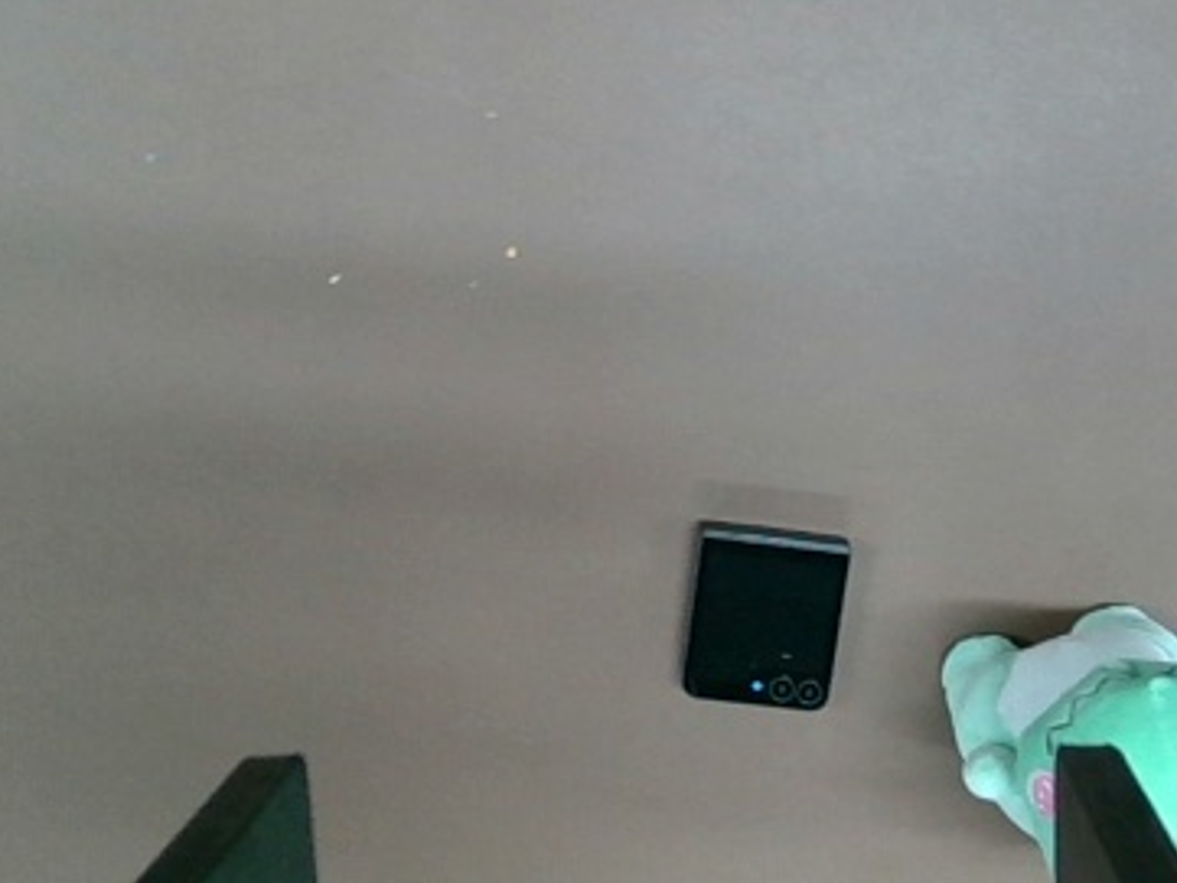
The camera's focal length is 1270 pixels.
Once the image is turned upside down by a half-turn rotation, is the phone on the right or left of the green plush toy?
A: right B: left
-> A
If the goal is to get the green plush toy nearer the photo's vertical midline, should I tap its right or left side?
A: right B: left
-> A
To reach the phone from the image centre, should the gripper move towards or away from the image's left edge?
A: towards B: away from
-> B
